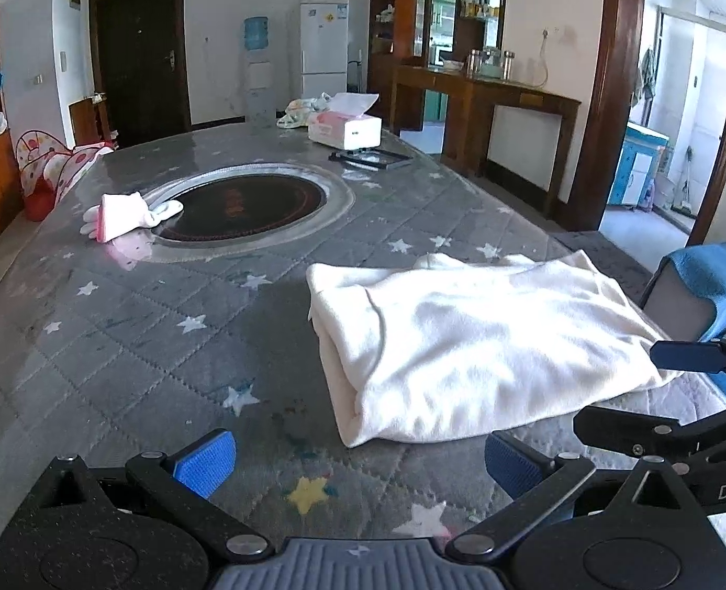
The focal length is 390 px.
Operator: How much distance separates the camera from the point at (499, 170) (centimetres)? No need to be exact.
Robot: Approx. 251 centimetres.
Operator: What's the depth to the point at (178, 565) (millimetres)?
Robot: Approx. 46 millimetres.
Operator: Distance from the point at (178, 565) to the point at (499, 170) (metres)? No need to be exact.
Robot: Approx. 2.81 metres.
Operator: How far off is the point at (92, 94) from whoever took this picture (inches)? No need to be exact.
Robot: Approx. 116 inches.
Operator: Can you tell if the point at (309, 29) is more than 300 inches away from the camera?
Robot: No.
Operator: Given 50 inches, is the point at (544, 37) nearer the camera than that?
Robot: No.
